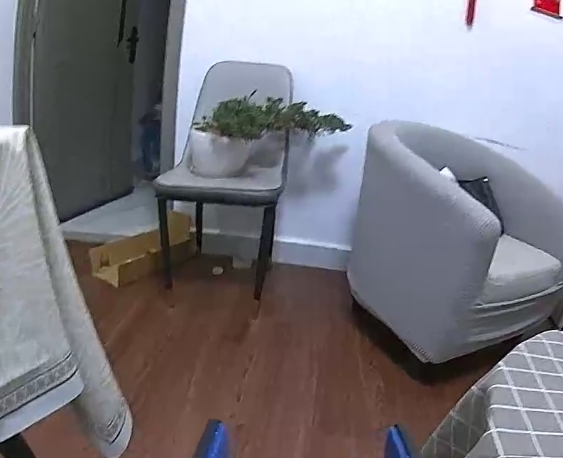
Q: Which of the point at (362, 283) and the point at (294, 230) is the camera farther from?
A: The point at (294, 230)
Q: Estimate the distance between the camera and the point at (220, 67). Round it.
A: 5 feet
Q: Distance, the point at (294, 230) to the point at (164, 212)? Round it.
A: 2 feet
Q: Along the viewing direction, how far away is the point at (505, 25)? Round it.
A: 5 feet
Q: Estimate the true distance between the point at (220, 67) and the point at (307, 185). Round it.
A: 2 feet
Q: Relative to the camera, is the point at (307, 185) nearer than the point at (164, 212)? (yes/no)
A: No
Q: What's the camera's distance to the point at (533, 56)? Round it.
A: 5 feet
